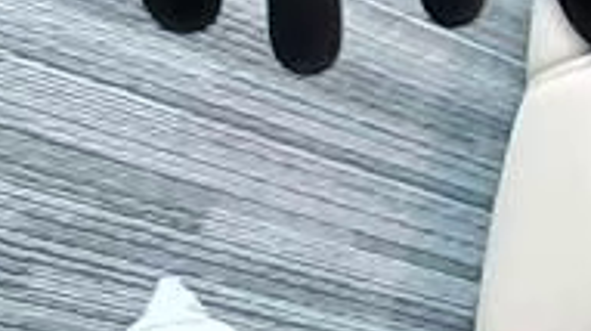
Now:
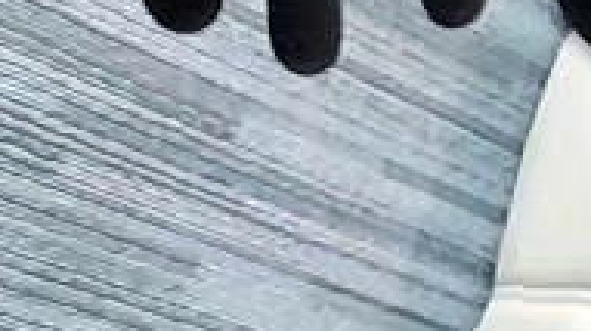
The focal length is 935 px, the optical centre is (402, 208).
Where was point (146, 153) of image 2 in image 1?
[115, 255]
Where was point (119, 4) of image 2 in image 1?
[75, 112]
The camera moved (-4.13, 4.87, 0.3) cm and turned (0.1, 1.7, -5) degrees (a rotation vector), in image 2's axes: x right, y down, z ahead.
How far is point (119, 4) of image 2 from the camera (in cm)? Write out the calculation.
Same point in image 1: (75, 112)
Lens distortion: small
With the camera's turn undone = (75, 112) rotated by (-0.1, -1.7, 5) degrees = (53, 83)
Shift in y = 83 − 4 = 79 px
Pixels from centre = 83 − 208 = -125 px
Depth = (focal length × move down − pixels from centre × move ahead) / shift = (935 × 4.87 − (-125) × 0.3) / 79 = (4553.45 − (-37.5)) / 79 = 4590.95 / 79 = 58.1 cm
